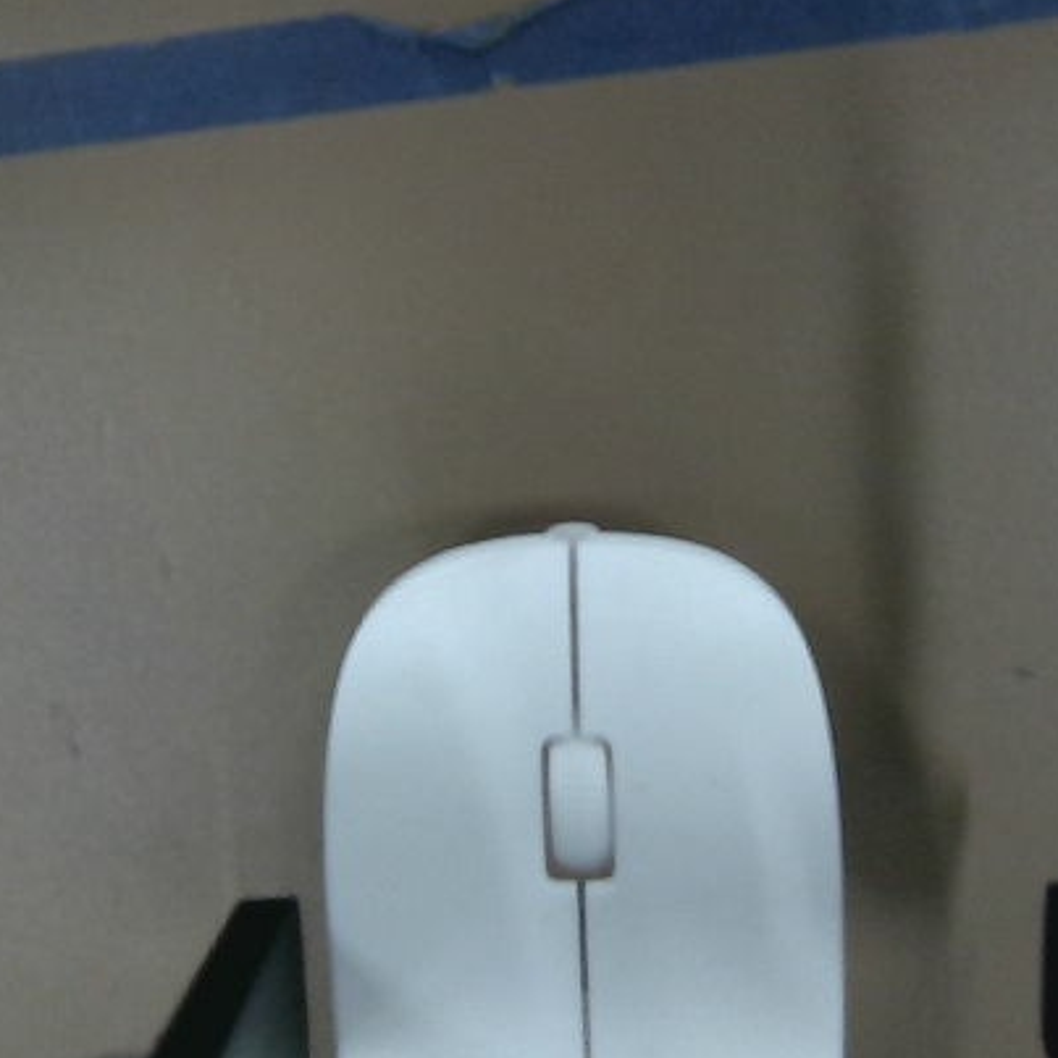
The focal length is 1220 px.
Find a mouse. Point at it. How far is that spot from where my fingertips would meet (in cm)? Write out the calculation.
Where the fingertips would meet: pixel (664, 917), depth ≈ 16.0 cm
Mouse: pixel (584, 844), depth ≈ 13.4 cm
Forward = object depth - fingertip depth = 13.4 - 16.0 = -2.6 cm
Right of the fingertips ≈ -1.1 cm
Down from the fingertips ≈ -1.7 cm
Straight-line distance = sqrt(forward^2 + right^2 + down^2) = sqrt((-2.6)^2 + (-1.1)^2 + (-1.7)^2) = 3.3 cm
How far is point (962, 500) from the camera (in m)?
0.145
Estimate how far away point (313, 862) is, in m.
0.161
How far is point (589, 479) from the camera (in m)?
0.146
